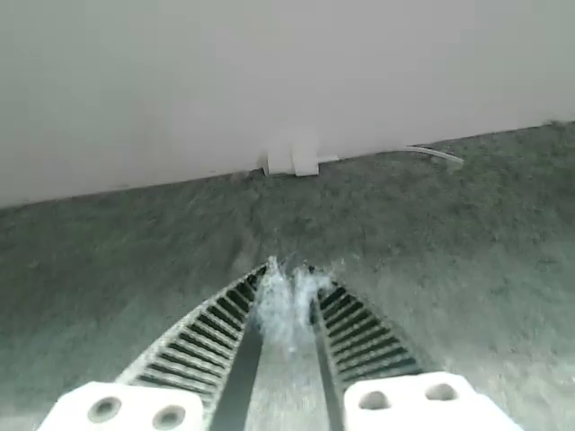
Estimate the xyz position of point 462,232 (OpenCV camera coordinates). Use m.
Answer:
(0.113, 0.010, 0.263)

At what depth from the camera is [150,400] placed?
0.244 ft

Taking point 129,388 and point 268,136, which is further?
point 268,136

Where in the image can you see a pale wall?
(270, 73)

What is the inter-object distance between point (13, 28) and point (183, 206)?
147mm

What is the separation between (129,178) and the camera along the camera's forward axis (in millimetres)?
315

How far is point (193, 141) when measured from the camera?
29.4 cm

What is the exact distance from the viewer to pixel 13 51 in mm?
232

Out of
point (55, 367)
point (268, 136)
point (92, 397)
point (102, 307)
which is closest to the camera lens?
point (92, 397)

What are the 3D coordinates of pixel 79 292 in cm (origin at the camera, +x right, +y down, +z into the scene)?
(-13.8, 5.1, 27.0)

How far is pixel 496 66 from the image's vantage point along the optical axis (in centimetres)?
27.4

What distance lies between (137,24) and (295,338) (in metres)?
0.20

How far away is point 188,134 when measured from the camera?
0.948 ft

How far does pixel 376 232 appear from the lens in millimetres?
271

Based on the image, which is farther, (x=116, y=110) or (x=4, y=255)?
(x=4, y=255)

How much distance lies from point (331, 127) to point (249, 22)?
9.5 cm

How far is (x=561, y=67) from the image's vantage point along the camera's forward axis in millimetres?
279

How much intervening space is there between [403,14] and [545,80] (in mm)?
125
